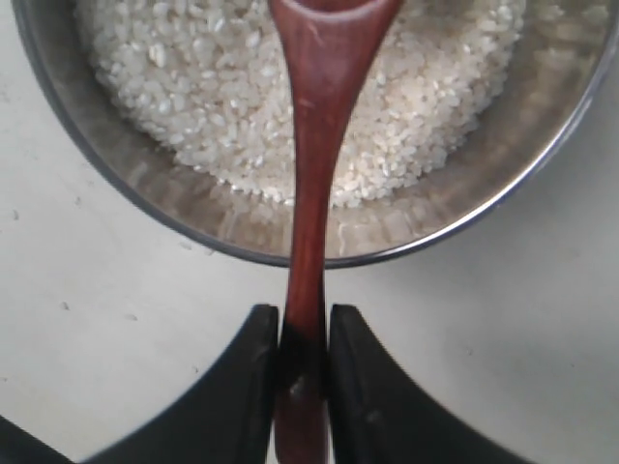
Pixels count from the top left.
Comparing the spot at pixel (227, 180) and the spot at pixel (516, 107), the more distant object is the spot at pixel (227, 180).
Measured point to point, the spot at pixel (543, 394) and the spot at pixel (49, 240) are 253mm apart.
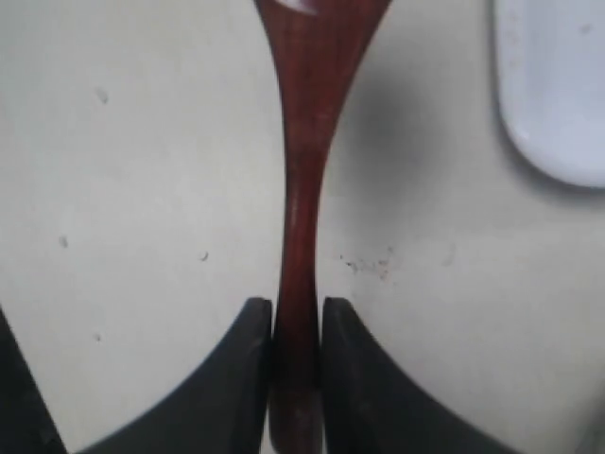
Comparing the spot at pixel (253, 339) and the spot at pixel (256, 246), the more distant object is the spot at pixel (256, 246).
Measured point to point, the spot at pixel (596, 90) and the spot at pixel (256, 246) are 122mm apart.
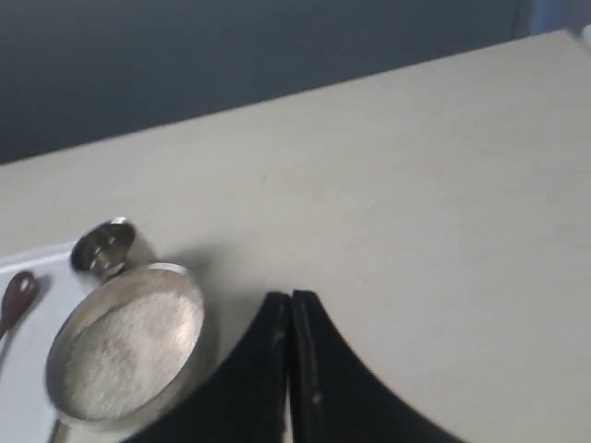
Comparing the spot at pixel (228, 45) and the spot at pixel (202, 309), the more distant object is the spot at pixel (228, 45).
Measured point to point, the spot at pixel (202, 309) and the spot at pixel (177, 274) are 40mm apart.
